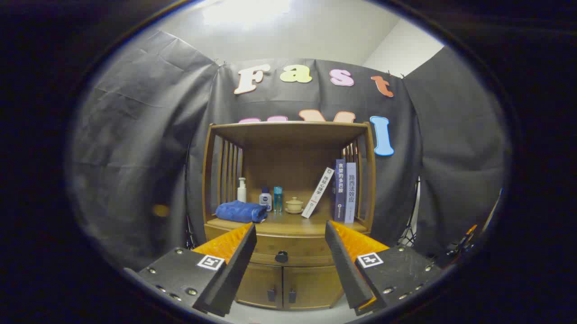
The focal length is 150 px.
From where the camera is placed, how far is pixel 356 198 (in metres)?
0.49

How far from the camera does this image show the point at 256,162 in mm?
781

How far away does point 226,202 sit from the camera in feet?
1.90

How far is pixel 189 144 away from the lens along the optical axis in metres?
0.77

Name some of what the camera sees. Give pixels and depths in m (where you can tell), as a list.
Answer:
- tripod leg (409, 234)
- countertop (288, 222): 0.511 m
- white book (318, 192): 0.575 m
- little lidded cup (294, 205): 0.641 m
- dark round knob (281, 257): 0.357 m
- folded blue towel (241, 211): 0.471 m

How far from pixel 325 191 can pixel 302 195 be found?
0.409 ft

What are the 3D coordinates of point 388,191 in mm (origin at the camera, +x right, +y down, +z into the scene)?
(603, 168, 772)

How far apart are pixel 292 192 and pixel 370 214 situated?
442 mm

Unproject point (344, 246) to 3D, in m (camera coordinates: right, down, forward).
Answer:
(0.038, 0.065, 0.088)

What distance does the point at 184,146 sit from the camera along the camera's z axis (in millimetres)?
720

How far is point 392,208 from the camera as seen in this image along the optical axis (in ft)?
2.56

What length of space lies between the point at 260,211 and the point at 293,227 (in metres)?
0.13

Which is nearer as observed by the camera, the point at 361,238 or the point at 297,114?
the point at 361,238

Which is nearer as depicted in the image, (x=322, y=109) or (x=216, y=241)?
(x=216, y=241)

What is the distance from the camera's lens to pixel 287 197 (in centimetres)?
75.3

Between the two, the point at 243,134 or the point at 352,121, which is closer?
the point at 243,134

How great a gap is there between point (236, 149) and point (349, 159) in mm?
538

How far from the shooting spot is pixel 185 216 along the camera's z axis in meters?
0.68
